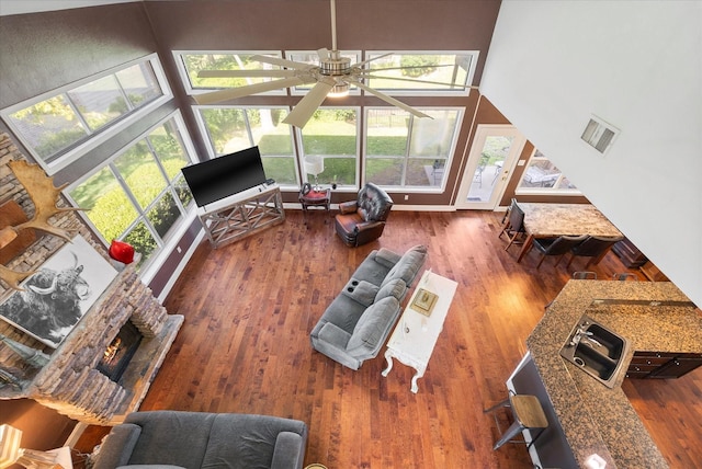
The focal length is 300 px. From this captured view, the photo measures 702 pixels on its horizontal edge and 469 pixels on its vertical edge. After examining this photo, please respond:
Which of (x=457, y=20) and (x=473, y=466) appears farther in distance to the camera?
(x=457, y=20)

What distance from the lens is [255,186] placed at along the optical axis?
5844 mm

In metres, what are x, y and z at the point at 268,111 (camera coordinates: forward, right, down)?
(5.65, -1.57, -2.33)

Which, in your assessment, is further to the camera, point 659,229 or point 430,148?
point 430,148

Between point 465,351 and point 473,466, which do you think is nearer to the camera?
point 473,466

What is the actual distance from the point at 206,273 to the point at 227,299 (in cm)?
79

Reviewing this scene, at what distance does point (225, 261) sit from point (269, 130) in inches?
105

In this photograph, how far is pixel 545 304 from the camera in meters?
4.80

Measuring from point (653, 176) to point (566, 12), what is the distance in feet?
6.31

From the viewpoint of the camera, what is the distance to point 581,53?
278cm

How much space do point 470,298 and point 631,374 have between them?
2.08 meters

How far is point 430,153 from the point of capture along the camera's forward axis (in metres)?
5.99

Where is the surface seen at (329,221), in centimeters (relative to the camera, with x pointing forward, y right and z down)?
(641, -46, -27)

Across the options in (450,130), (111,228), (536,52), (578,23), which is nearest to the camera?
(578,23)

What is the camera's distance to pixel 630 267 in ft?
17.9

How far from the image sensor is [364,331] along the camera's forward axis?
11.4 feet

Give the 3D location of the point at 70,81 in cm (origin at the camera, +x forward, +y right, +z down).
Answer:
(336, -315, -172)

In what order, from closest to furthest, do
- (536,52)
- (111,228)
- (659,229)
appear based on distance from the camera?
(659,229) → (536,52) → (111,228)

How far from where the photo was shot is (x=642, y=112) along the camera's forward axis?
2.28 metres

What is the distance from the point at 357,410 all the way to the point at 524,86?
446cm

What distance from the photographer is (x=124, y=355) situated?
3.89 m

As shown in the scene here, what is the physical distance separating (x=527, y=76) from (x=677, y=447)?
4587 mm

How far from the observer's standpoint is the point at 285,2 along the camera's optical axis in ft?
14.1
